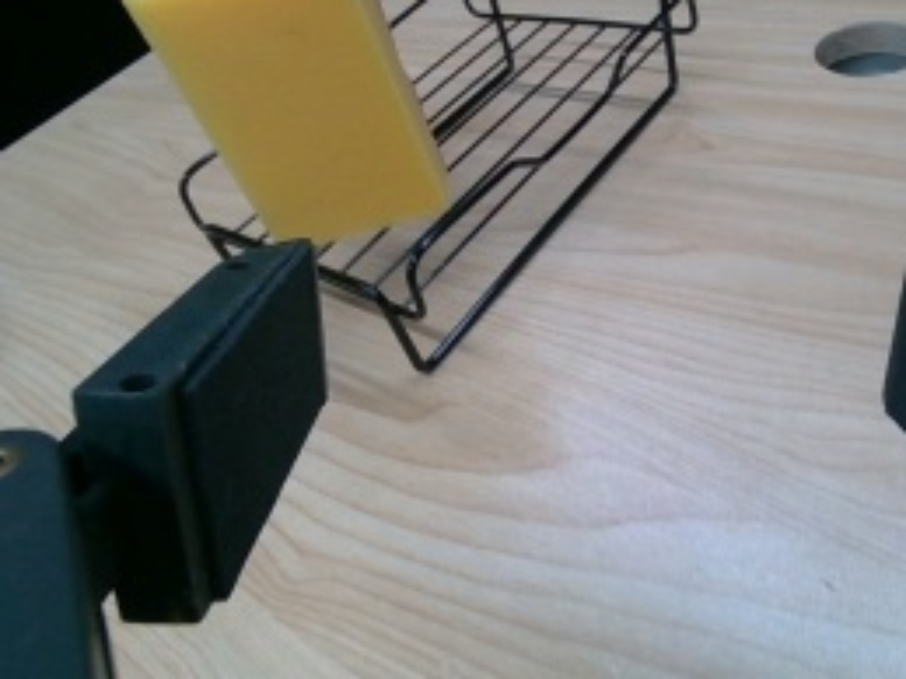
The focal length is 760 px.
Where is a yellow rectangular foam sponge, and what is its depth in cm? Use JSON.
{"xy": [250, 1], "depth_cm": 23.1}
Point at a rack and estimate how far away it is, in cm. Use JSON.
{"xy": [543, 89], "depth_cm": 41.0}
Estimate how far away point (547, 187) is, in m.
0.34
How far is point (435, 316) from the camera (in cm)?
30.1
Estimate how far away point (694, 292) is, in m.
0.28
